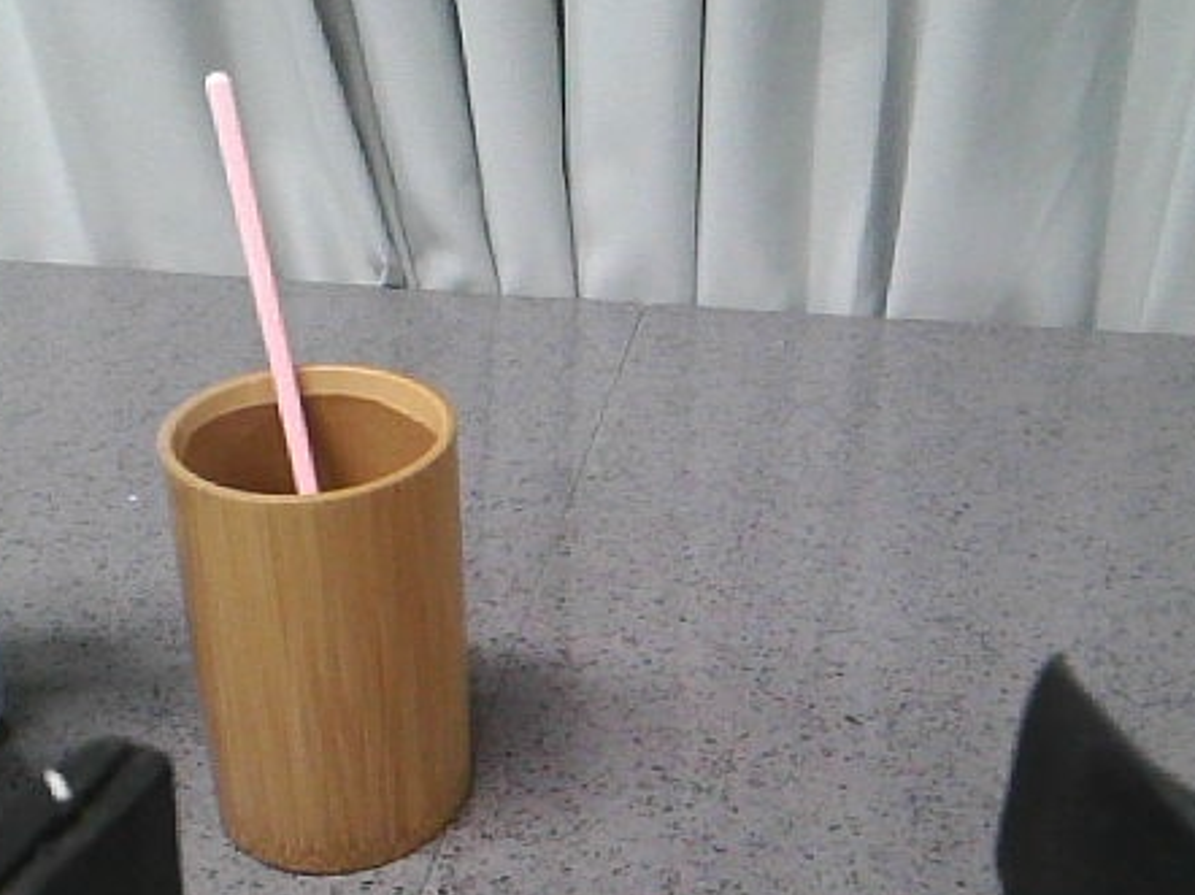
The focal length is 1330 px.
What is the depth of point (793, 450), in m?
0.627
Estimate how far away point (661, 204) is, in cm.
75.4
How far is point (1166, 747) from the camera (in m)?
0.443
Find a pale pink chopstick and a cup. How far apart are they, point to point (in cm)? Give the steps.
Pale pink chopstick: at (290, 431), depth ≈ 38.5 cm
Cup: at (323, 598), depth ≈ 34.9 cm
Gap across the image ≈ 4.7 cm
Depth gap = 38.5 − 34.9 = 3.6 cm
Distance = √(gap across the image² + depth gap²) = √(4.7² + 3.6²) = 5.9 cm
